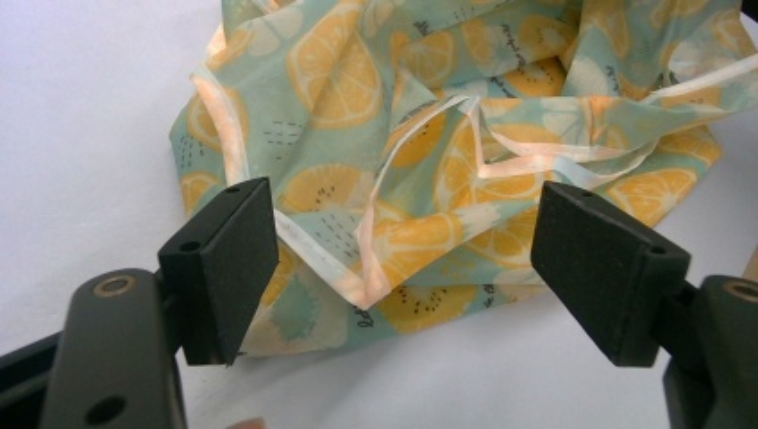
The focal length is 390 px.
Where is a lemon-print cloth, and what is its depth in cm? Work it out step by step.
Location: (363, 138)
Endpoints: (181, 177), (698, 177)
Size in pixels = 698 - 181 = 517 px
True size ≈ 22.7 cm
Depth = focal length * true size / size in pixels = 390 * 22.7 / 517 = 17.1 cm
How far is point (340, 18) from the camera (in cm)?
15.0
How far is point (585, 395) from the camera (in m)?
0.168
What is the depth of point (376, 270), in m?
0.108
